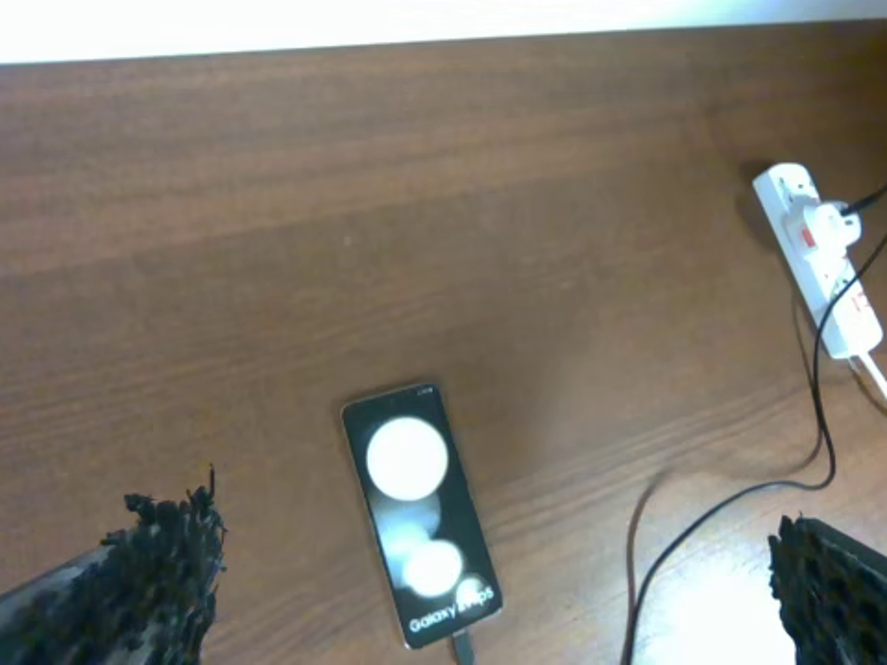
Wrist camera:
Operator: In end-effector terms, how much left/right and up/down until the tool tip points at the phone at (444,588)?
Robot: left by 4.3 cm; down by 25.5 cm
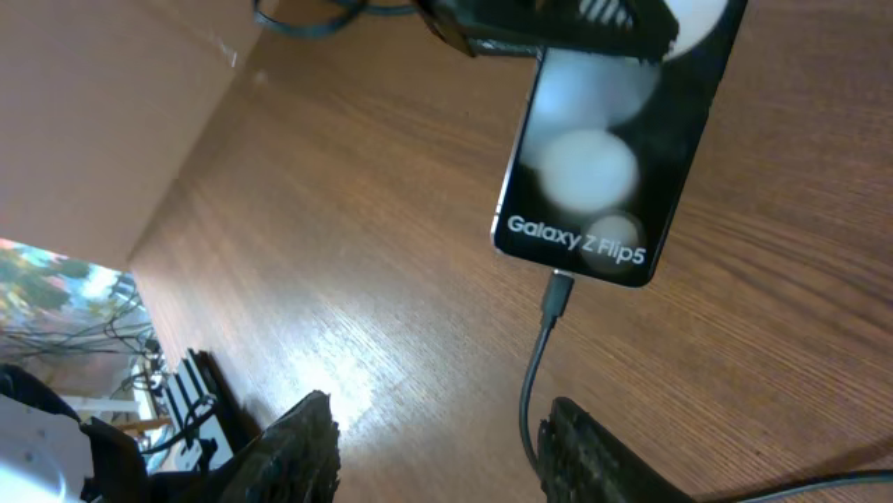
Operator: In end-effector terms, how much left/right and up/down until the tool tip points at the phone?
Robot: right by 7.3 cm; up by 4.6 cm
